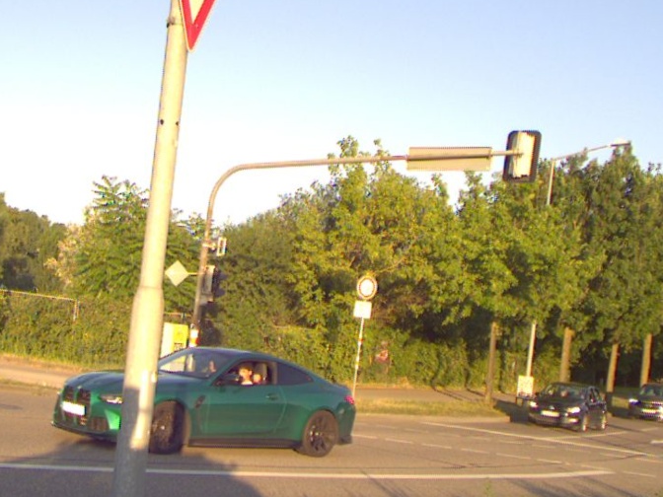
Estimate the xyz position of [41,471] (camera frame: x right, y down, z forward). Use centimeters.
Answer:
(-286, 212, 923)

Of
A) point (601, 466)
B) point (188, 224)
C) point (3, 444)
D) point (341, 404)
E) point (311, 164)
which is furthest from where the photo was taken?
point (188, 224)

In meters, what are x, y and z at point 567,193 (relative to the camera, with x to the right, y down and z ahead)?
(9.23, -2.03, 41.28)

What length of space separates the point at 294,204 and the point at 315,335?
15.7ft

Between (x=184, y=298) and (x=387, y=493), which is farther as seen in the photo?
(x=184, y=298)

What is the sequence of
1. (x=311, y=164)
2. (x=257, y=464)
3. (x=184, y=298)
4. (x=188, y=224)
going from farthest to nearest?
(x=188, y=224) → (x=184, y=298) → (x=311, y=164) → (x=257, y=464)

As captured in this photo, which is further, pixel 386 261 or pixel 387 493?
pixel 386 261

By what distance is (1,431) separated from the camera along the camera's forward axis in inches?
483

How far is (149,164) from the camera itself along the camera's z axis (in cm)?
466

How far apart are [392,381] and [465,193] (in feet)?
30.2

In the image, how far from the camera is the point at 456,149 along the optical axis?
2026 cm

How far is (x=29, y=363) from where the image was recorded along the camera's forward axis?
82.2ft

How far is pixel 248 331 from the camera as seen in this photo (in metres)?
32.9

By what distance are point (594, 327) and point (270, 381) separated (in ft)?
131

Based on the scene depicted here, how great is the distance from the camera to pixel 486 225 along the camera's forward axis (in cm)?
3495

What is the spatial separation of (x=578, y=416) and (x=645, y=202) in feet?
48.9

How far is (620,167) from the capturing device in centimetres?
4222

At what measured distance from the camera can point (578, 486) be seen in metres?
14.7

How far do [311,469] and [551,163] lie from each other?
33.4 metres

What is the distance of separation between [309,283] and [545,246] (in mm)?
7901

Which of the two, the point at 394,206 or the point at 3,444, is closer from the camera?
the point at 3,444

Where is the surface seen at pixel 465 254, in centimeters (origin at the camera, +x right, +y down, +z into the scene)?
(442, 26, 3452)

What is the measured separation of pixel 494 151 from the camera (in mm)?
19921
